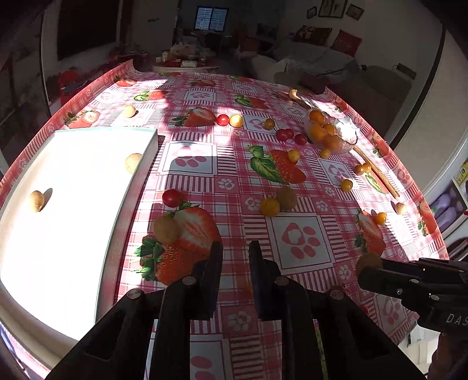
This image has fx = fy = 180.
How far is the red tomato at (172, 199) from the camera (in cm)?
17.1
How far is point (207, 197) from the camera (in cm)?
19.7
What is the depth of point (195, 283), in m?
0.077
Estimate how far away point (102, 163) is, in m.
0.190
